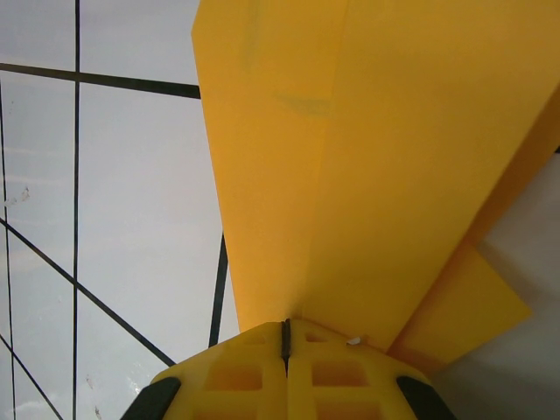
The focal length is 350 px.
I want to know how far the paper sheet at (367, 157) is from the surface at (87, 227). ~142 millimeters
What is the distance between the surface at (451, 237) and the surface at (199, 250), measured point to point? ~78 millimeters
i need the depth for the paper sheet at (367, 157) ~72 millimeters
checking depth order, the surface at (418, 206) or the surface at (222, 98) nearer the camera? the surface at (418, 206)
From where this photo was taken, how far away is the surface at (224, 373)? ~71 millimeters
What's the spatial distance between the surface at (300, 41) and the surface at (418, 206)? ~47 millimeters
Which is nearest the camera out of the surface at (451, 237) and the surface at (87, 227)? the surface at (451, 237)
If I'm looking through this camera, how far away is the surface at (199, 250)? ~115 millimeters
